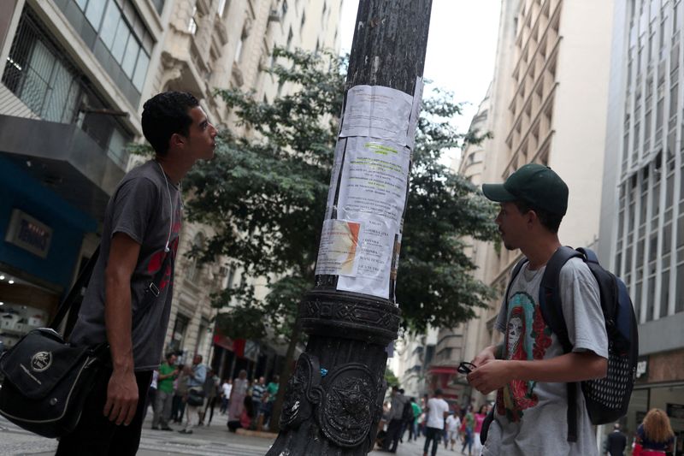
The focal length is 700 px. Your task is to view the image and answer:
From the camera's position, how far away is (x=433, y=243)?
57.4 feet

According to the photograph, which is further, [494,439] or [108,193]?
[108,193]

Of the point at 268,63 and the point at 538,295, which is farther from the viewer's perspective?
the point at 268,63

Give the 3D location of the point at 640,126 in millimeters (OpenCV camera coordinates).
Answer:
(11437, -3894, 26828)

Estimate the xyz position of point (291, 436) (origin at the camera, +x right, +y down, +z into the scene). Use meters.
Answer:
(-0.23, 0.96, 3.22)

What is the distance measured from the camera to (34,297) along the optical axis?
16297 mm

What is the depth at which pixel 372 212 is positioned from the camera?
367cm

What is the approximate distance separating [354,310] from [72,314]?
1.27m

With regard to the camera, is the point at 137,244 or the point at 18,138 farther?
the point at 18,138

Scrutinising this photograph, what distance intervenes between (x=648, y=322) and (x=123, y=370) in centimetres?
2395

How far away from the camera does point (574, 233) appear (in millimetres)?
36781

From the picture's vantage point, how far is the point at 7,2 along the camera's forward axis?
1285cm

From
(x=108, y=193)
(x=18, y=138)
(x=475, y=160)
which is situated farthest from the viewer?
(x=475, y=160)

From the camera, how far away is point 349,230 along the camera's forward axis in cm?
364

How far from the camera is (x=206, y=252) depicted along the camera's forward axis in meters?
19.2

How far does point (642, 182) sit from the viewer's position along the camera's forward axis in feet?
84.6

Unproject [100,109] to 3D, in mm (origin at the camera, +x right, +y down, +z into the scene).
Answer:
(-5809, -2838, 16859)

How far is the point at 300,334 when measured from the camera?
17.6 m

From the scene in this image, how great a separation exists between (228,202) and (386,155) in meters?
13.6

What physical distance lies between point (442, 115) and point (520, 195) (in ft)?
52.9

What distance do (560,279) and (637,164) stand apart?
26330 millimetres

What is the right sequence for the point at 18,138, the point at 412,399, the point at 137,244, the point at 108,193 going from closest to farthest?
1. the point at 137,244
2. the point at 18,138
3. the point at 108,193
4. the point at 412,399

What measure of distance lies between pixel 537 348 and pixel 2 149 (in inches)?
526
